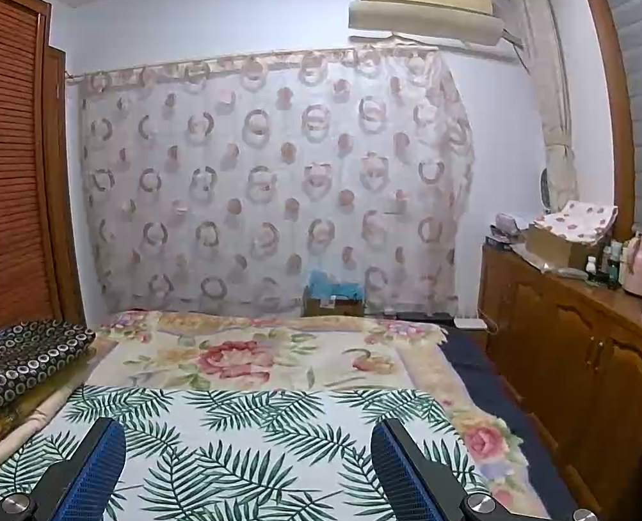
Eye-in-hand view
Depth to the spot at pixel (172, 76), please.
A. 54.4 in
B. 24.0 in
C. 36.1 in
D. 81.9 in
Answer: D
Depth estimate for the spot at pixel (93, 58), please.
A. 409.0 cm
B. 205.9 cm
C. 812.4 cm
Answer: B
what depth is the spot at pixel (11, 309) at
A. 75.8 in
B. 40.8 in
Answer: B
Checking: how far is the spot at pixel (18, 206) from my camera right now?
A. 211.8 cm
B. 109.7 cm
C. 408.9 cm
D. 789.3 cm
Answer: B
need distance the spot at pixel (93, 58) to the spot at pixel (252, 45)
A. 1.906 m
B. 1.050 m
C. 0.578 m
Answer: B
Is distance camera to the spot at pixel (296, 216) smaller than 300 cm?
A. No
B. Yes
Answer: B
